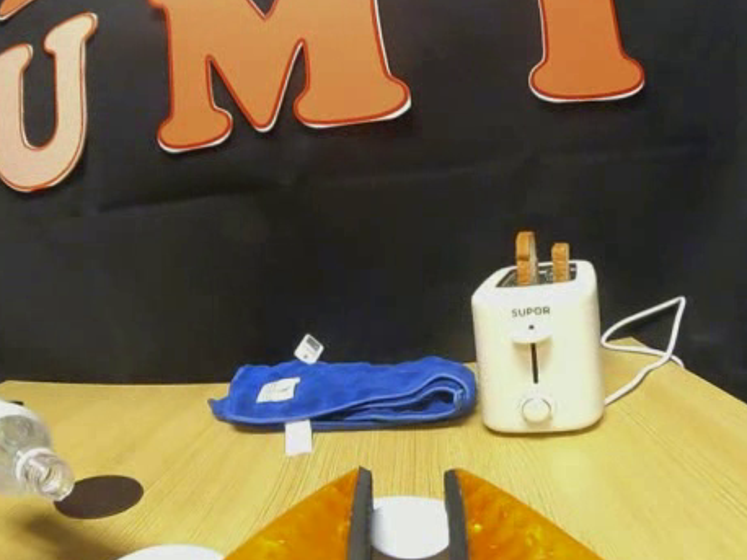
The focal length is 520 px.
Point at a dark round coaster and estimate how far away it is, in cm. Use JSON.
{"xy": [100, 495], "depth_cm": 36.7}
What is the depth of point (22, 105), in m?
0.686
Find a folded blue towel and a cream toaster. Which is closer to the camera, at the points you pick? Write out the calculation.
Folded blue towel: pixel (348, 391), depth ~ 55.4 cm
Cream toaster: pixel (539, 346), depth ~ 42.1 cm
Compare the depths: 42.1 < 55.4
Answer: cream toaster
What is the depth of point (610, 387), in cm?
49.7
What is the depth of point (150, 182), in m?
0.669
